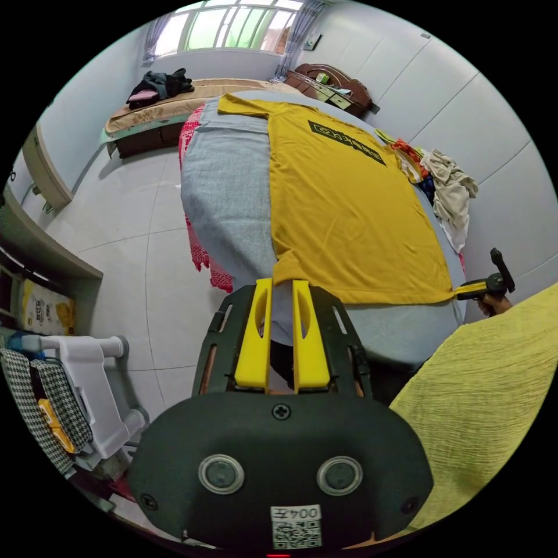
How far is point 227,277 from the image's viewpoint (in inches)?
13.25

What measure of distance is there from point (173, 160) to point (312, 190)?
66.58 inches

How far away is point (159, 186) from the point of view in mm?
987

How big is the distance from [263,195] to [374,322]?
248 mm

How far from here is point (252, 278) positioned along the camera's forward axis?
0.20 meters

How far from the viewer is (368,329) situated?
21.1cm

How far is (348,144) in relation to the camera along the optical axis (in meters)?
0.39

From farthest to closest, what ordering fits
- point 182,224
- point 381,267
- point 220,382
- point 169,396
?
point 182,224 → point 169,396 → point 381,267 → point 220,382

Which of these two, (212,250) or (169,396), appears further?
(169,396)

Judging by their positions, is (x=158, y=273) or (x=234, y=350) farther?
(x=158, y=273)

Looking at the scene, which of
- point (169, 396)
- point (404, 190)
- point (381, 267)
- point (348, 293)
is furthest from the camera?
point (169, 396)

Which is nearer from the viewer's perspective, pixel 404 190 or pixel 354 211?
pixel 354 211

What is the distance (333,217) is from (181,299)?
0.93 metres

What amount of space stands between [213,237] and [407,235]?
413mm

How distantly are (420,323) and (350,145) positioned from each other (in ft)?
1.79

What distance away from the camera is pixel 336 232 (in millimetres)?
236

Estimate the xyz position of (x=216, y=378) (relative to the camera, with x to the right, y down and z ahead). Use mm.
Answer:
(-28, 40, 60)

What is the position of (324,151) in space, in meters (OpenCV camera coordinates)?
(0.105, -0.322, 0.313)

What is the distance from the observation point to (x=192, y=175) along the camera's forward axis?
0.639 ft

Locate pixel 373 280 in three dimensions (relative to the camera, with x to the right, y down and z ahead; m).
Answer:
(0.144, -0.007, 0.234)

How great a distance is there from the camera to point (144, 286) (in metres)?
0.80

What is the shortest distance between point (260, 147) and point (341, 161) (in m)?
0.20

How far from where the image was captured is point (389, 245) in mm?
276
